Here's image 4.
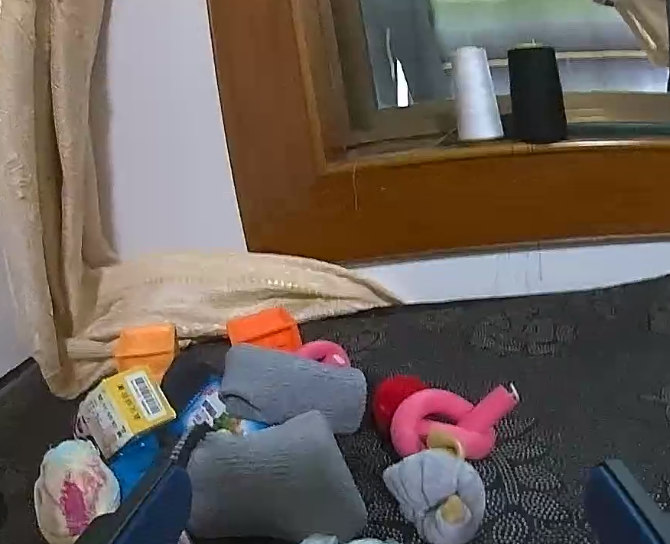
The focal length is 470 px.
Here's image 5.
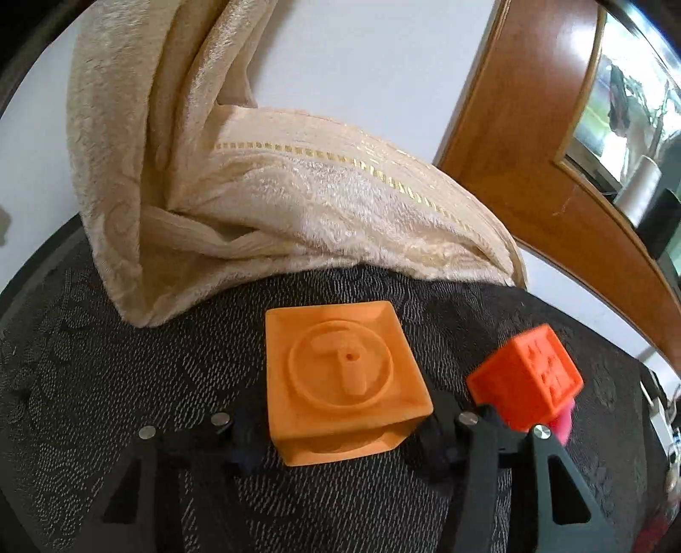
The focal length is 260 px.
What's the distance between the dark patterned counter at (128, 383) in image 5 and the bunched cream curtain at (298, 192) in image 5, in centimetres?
In the real scene, the dark patterned counter at (128, 383) in image 5 and the bunched cream curtain at (298, 192) in image 5 are separated by 16.0 cm, point to point.
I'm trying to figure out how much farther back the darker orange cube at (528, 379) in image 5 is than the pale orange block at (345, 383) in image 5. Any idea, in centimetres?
The difference in camera distance, the darker orange cube at (528, 379) in image 5 minus the pale orange block at (345, 383) in image 5, is 2.7 cm.
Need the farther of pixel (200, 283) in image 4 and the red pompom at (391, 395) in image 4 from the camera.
Between the red pompom at (391, 395) in image 4 and pixel (200, 283) in image 4, the one that lies farther from the camera is pixel (200, 283) in image 4.
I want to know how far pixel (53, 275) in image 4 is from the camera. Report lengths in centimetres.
Measured from the camera, pixel (53, 275) in image 4 is 45.7 cm away.
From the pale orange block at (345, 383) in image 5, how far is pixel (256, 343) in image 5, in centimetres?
In the real scene, the pale orange block at (345, 383) in image 5 and pixel (256, 343) in image 5 are separated by 8.1 cm, point to point.
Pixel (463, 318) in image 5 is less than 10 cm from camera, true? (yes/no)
no
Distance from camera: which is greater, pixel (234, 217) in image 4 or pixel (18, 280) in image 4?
Out of pixel (234, 217) in image 4 and pixel (18, 280) in image 4, the one further from the camera is pixel (234, 217) in image 4.
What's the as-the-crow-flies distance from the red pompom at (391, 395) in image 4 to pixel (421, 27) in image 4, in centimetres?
Going straight from the red pompom at (391, 395) in image 4 to pixel (421, 27) in image 4 covers 143.5 cm.
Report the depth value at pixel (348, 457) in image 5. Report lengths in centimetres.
Pixel (348, 457) in image 5 is at a depth of 10.2 cm.
